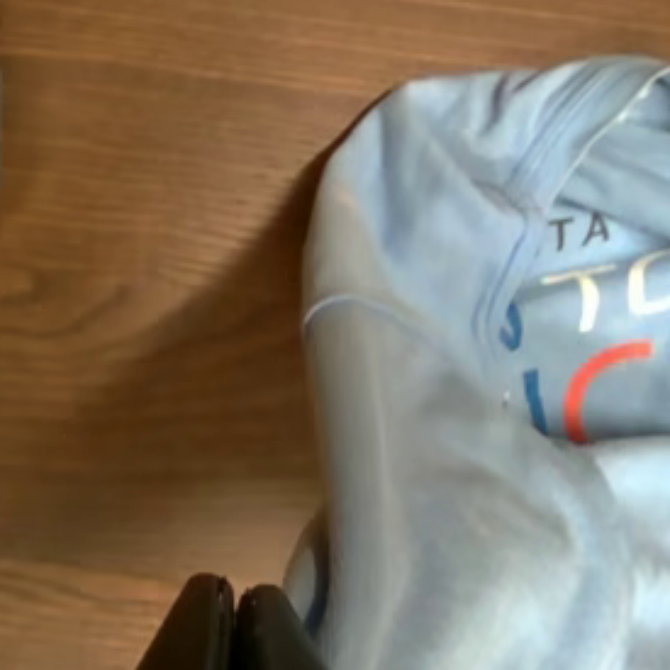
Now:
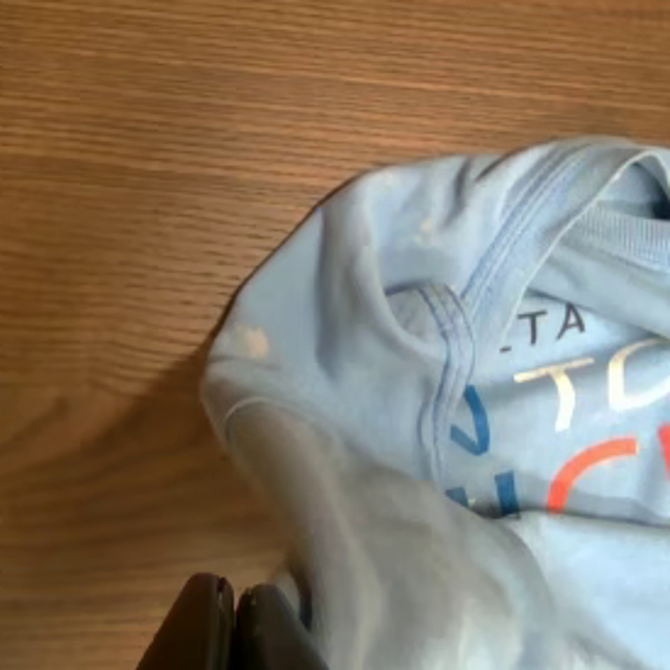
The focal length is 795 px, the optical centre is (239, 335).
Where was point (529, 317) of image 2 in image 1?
[557, 224]
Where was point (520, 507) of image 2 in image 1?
[544, 406]
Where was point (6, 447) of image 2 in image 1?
[71, 330]
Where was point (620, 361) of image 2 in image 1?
[640, 268]
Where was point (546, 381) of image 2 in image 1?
[572, 285]
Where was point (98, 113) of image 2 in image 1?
[163, 23]
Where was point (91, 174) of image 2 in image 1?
[154, 80]
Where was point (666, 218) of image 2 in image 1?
out of view
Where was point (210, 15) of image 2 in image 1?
out of view
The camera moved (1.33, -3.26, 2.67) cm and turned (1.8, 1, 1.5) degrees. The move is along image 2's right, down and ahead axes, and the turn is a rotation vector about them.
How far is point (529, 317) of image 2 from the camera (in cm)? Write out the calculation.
In image 1: (557, 224)
Lens distortion: small
Corrected for the turn = (557, 224) rotated by (-1.8, -1, -1.5) degrees = (537, 242)
Shift in y = 242 − 317 = -75 px
Pixels from centre = 242 − 335 = -93 px
Depth = (focal length × move down − pixels from centre × move ahead) ÷ shift = (795 × (-3.26) − (-93) × 2.67) ÷ (-75) = (-2591.7 − (-248.31)) ÷ (-75) = -2343.39 ÷ (-75) = 31.2 cm
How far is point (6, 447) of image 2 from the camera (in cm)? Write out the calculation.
In image 1: (71, 330)
Lens distortion: small
Corrected for the turn = (71, 330) rotated by (-1.8, -1, -1.5) degrees = (57, 360)
Shift in y = 360 − 447 = -87 px
Pixels from centre = 360 − 335 = 25 px
Depth = (focal length × move down − pixels from centre × move ahead) ÷ shift = (795 × (-3.26) − 25 × 2.67) ÷ (-87) = (-2591.7 − 66.75) ÷ (-87) = -2658.45 ÷ (-87) = 30.6 cm
